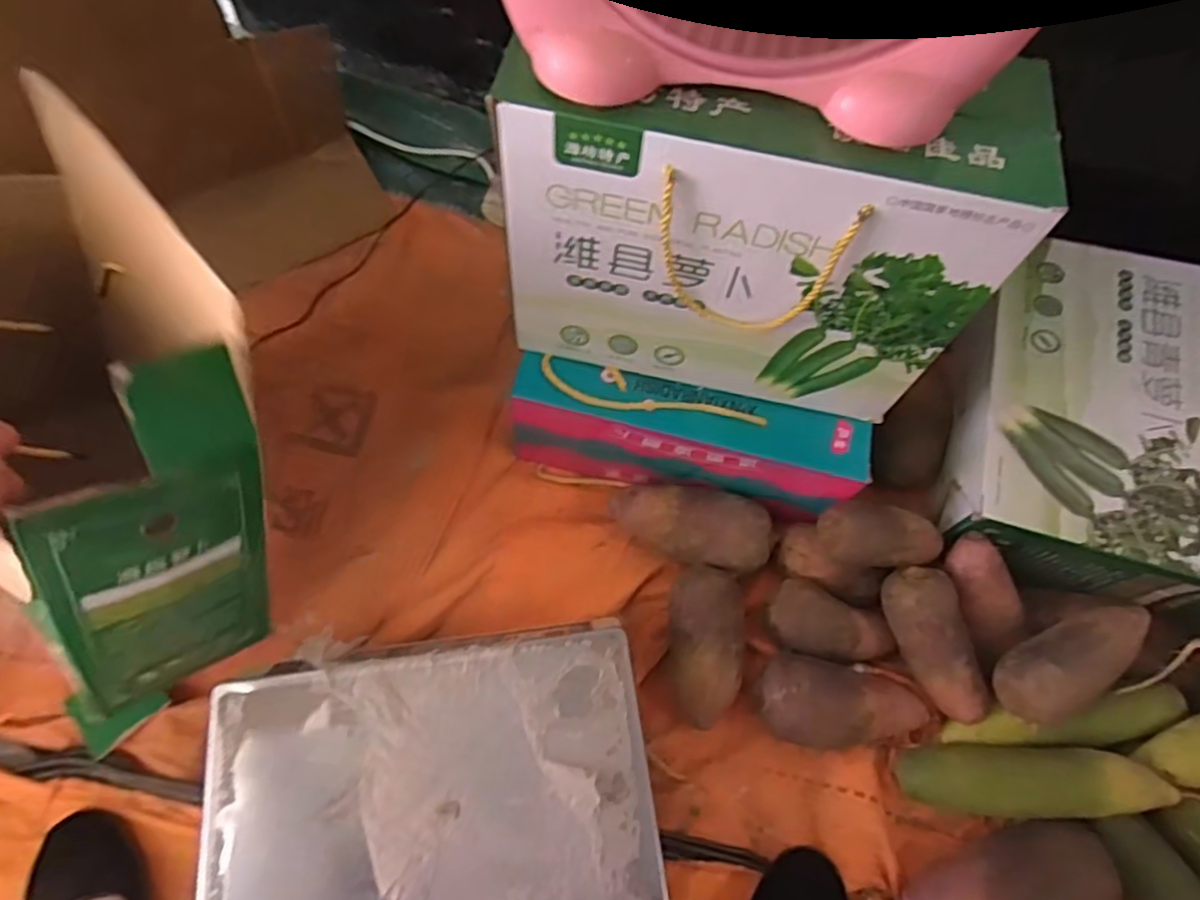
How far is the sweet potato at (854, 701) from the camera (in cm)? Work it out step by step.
Opposite edges: (757, 682), (926, 725)
Actual size ≈ 15.9 cm
Size in pixels = sqrt((926 - 757)^2 + (725 - 682)^2) = 174 px
Focal length ≈ 700 px
Depth = focal length * actual size / size in pixels = 700 * 15.9 / 174 = 64.0 cm
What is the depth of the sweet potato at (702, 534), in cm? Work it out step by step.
Opposite edges: (611, 510), (773, 540)
Actual size ≈ 16.3 cm
Size in pixels = sqrt((773 - 611)^2 + (540 - 510)^2) = 165 px
Depth = focal length * actual size / size in pixels = 700 * 16.3 / 165 = 69.2 cm
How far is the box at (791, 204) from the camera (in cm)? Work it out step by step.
Opposite edges: (502, 189), (1069, 208)
Actual size ≈ 44.5 cm
Size in pixels = sqrt((1069 - 502)^2 + (208 - 189)^2) = 567 px
Depth = focal length * actual size / size in pixels = 700 * 44.5 / 567 = 54.9 cm
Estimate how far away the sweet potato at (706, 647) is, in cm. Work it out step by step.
Opposite edges: (708, 566), (705, 728)
Actual size ≈ 15.1 cm
Size in pixels = sqrt((708 - 705)^2 + (728 - 566)^2) = 162 px
Depth = focal length * actual size / size in pixels = 700 * 15.1 / 162 = 65.2 cm
